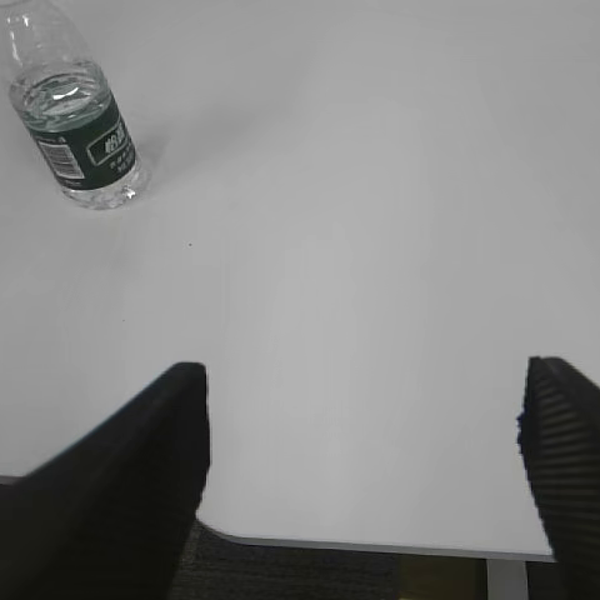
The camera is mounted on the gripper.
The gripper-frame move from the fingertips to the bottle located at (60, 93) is 18.3 cm to the left, 1.9 cm up and 29.6 cm forward.
